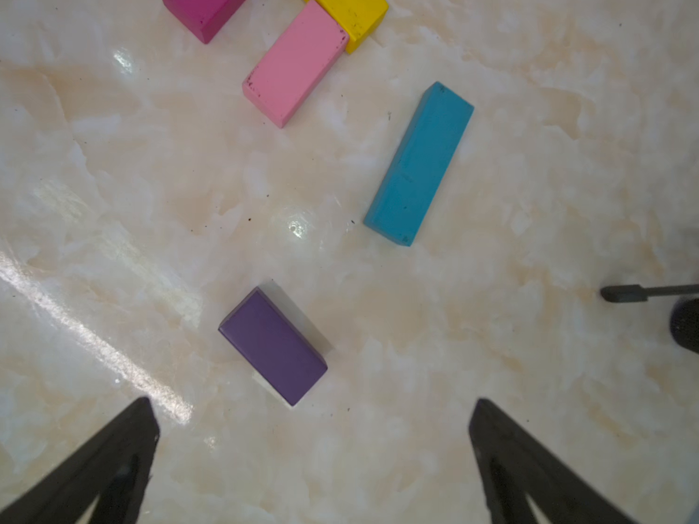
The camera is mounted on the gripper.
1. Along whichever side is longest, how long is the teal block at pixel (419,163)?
approx. 9.4 centimetres
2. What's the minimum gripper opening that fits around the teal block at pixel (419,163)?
approx. 3.3 centimetres
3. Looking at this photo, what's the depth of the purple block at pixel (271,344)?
approx. 17.9 centimetres
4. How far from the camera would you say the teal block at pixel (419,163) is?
approx. 19.1 centimetres
